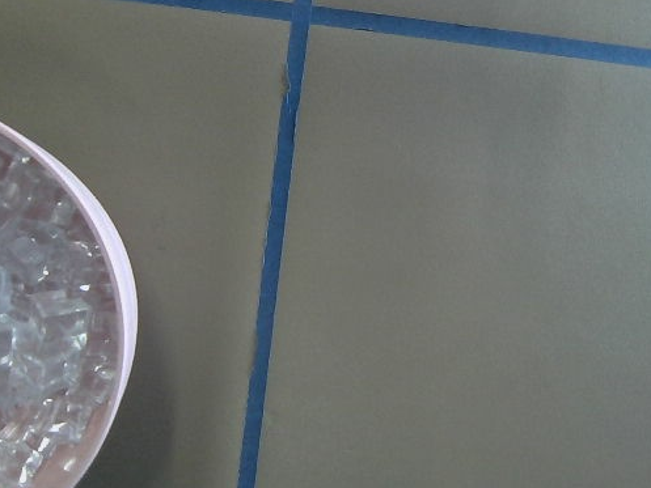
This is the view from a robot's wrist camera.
**Which has the larger depth value, pixel (50, 236) or pixel (645, 398)?
a. pixel (645, 398)
b. pixel (50, 236)**
a. pixel (645, 398)

**Checking: how far is pixel (539, 458) from my camera right now?
a. 713 millimeters
b. 354 millimeters**
b. 354 millimeters

**What is the direct line distance between pixel (645, 398) and pixel (304, 66)?
a. 276 millimeters
b. 530 millimeters**
a. 276 millimeters

**Give me the direct distance from pixel (504, 251) to pixel (109, 196).
a. 411 millimeters
b. 226 millimeters
c. 68 millimeters
d. 124 millimeters**
b. 226 millimeters

**How far is pixel (109, 196) from where the picture was taken?
a. 137 millimeters
b. 218 millimeters
c. 86 millimeters
d. 345 millimeters**
d. 345 millimeters

**If you stretched a string from pixel (50, 236) straight to pixel (309, 225), how long would it be?
a. 236 millimeters
b. 132 millimeters**
b. 132 millimeters

**What's the depth to pixel (504, 251)?
a. 343 millimeters
b. 587 millimeters**
a. 343 millimeters

